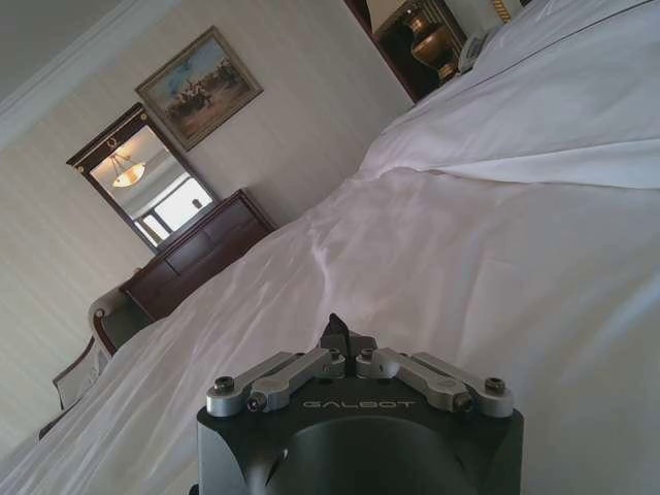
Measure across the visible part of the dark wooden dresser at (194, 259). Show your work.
True size: about 111.6 cm
Opposite edges: (138, 306), (257, 207)
Size in pixels = sqrt((257 - 138)^2 + (306 - 207)^2) = 155 px
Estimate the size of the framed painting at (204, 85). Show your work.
True size: about 76.6 cm
Opposite edges: (161, 120), (238, 58)
Size in pixels = sqrt((238 - 161)^2 + (120 - 58)^2) = 99 px
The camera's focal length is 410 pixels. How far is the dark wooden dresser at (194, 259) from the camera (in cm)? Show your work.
Depth = focal length * true size / size in pixels = 410 * 111.6 / 155 = 295.2 cm
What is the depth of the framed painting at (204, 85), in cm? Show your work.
Depth = focal length * true size / size in pixels = 410 * 76.6 / 99 = 317.2 cm
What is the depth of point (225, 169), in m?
3.240
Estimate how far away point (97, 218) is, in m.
3.166
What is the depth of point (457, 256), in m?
0.331
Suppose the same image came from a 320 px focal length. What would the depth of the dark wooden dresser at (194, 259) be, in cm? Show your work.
Depth = focal length * true size / size in pixels = 320 * 111.6 / 155 = 230.4 cm
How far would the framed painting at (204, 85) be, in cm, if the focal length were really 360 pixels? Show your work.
Depth = focal length * true size / size in pixels = 360 * 76.6 / 99 = 278.5 cm
